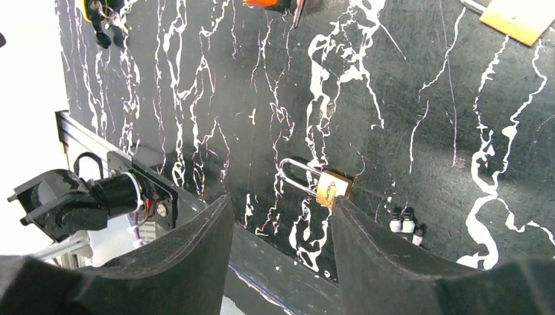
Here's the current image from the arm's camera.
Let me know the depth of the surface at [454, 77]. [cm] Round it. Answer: 20 cm from the camera.
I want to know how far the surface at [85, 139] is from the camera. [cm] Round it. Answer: Estimated at 64 cm.
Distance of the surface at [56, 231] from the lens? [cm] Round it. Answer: That's 41 cm.
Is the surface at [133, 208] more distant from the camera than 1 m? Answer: No
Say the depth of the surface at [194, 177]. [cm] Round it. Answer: It's 42 cm away.
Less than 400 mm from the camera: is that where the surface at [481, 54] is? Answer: Yes
